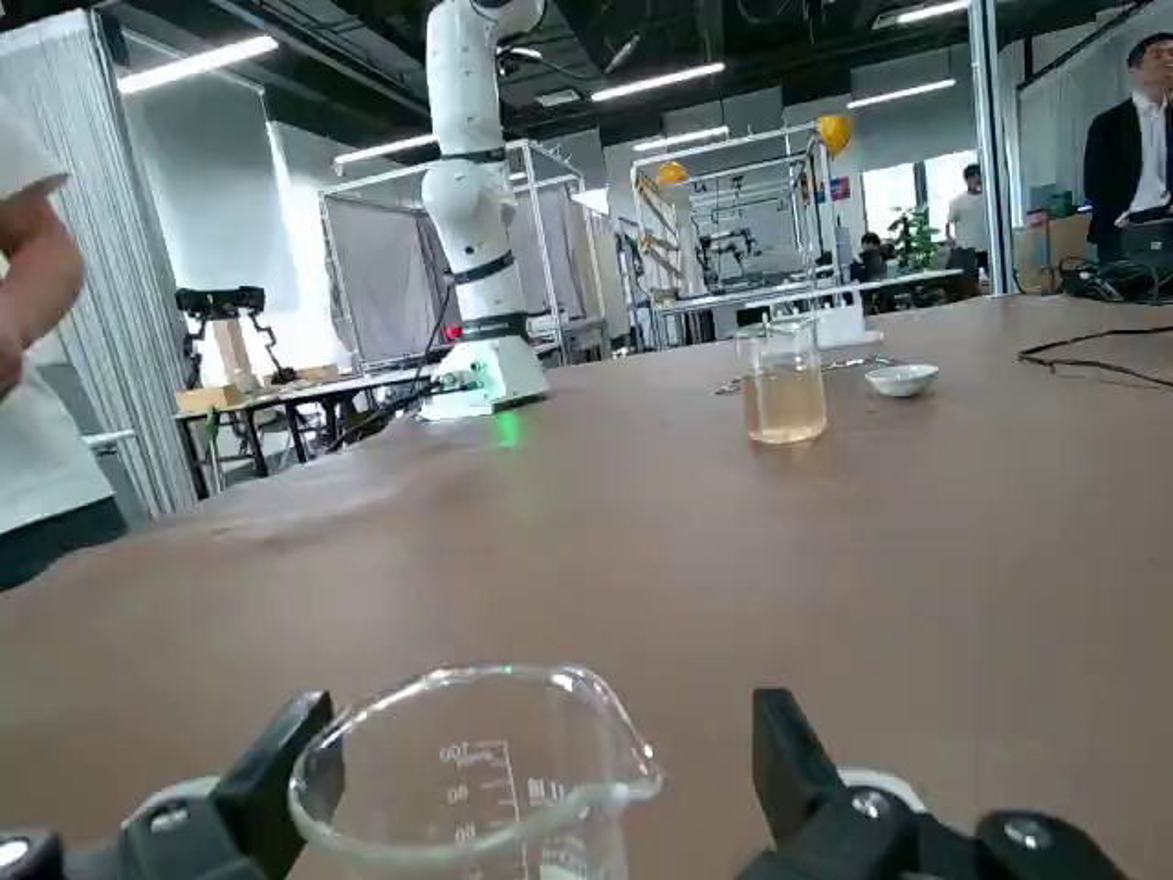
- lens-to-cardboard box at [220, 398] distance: 124.0 in
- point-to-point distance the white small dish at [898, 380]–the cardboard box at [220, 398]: 123.4 in
